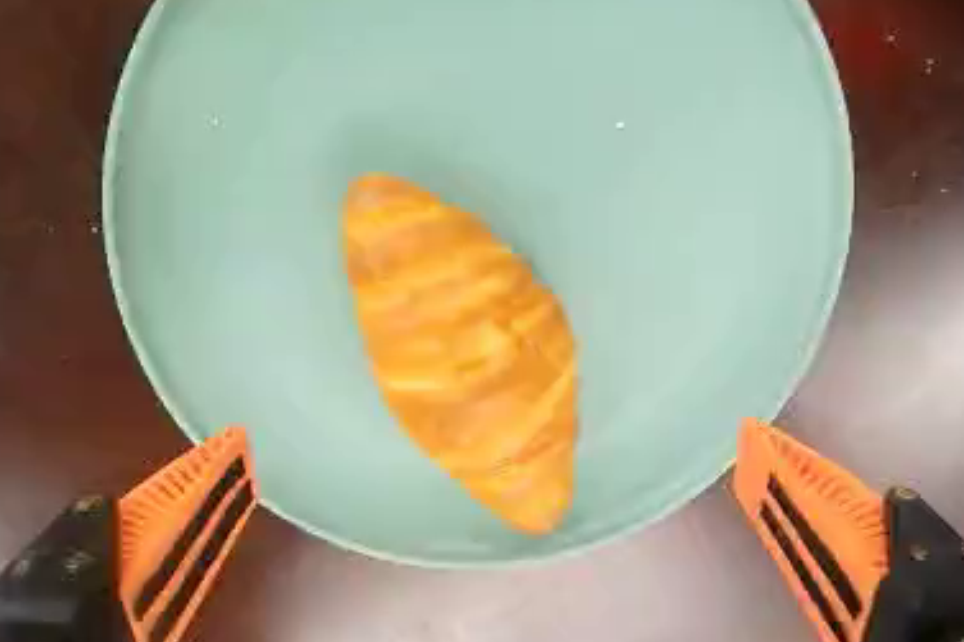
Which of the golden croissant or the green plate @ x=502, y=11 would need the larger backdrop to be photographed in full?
the green plate
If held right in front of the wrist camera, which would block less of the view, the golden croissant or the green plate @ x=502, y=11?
the golden croissant
